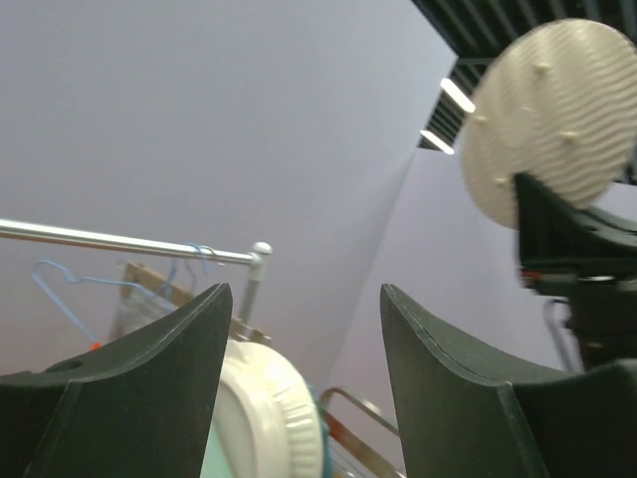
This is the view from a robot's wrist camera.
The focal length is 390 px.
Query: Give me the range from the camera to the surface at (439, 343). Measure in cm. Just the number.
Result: 8.8
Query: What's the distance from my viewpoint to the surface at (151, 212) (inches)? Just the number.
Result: 28.4
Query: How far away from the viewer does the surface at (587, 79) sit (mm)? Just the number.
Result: 298
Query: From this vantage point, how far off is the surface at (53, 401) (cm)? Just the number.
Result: 5.1
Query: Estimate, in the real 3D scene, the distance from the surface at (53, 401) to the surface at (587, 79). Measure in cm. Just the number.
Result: 37.7
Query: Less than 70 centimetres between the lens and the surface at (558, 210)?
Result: yes
